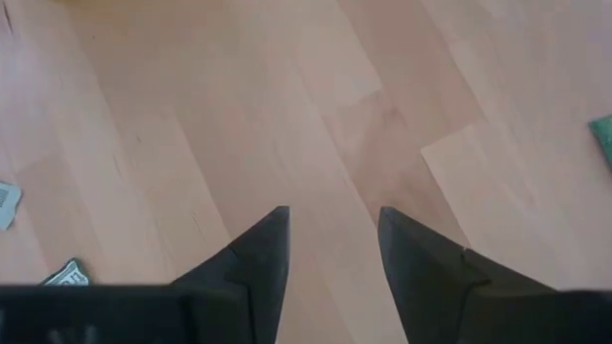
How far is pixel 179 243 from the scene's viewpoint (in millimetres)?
224

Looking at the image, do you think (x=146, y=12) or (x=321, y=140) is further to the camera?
(x=146, y=12)

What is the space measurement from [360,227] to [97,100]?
0.725ft

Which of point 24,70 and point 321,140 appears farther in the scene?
point 24,70

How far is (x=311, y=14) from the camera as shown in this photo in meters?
0.227

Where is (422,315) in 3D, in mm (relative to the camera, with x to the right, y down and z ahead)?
(27, 34, 74)

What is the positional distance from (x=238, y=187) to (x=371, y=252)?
100 mm

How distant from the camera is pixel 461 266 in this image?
66 millimetres

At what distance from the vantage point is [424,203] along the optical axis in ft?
0.677

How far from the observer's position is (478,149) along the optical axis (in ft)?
0.673

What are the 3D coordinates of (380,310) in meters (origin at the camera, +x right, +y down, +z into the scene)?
(0.048, 0.089, 0.204)

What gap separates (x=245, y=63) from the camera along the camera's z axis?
0.754 ft

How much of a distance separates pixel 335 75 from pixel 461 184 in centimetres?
11.1

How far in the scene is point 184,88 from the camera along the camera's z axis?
0.769ft

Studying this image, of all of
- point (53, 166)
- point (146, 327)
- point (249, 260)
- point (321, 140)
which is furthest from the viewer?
point (53, 166)

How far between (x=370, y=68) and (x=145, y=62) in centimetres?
16.9

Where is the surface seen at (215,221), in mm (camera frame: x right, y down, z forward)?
(-63, 35, 222)

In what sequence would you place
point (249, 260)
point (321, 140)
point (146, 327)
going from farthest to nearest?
point (321, 140) → point (249, 260) → point (146, 327)

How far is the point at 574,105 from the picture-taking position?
20.0cm

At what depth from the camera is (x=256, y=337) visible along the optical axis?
6.9cm

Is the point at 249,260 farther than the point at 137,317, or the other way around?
the point at 249,260

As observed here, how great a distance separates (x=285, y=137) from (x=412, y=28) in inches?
4.49

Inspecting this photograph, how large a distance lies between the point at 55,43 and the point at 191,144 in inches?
5.81
